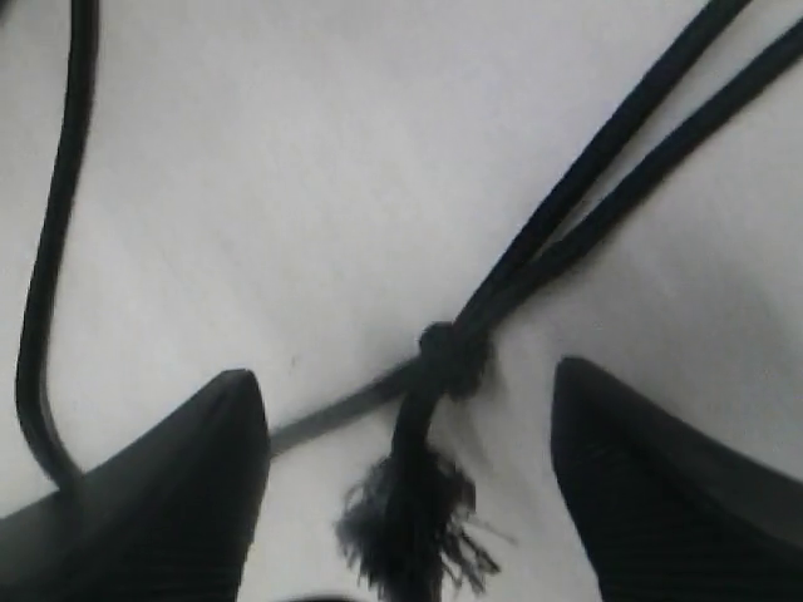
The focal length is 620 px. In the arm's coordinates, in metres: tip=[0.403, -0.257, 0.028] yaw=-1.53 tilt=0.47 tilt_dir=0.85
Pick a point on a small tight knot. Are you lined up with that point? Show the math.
Small tight knot: pixel (442, 355)
Spot straight below the gripper: (466, 386)
Offset right in the picture ~ -0.006 m
Offset up in the picture ~ 0.008 m
Picture right, in the arm's axes = (cos(yaw), sin(yaw)) = (cos(-1.53), sin(-1.53)) = (0.041, -0.999)
Picture up, in the arm's axes = (-sin(yaw), cos(yaw)) = (0.999, 0.041)
Move = offset right * picture right + offset up * picture up = -0.006 * (0.041, -0.999) + 0.008 * (0.999, 0.041) = (0.008, 0.006) m
Goal = tip + move = (0.403, -0.257) + (0.008, 0.006) = (0.411, -0.251) m
Distance to move = sqrt(0.008**2 + 0.006**2) = 0.010 m
Lined up (within 0.02 m)? 0.010 < 0.02, so yes
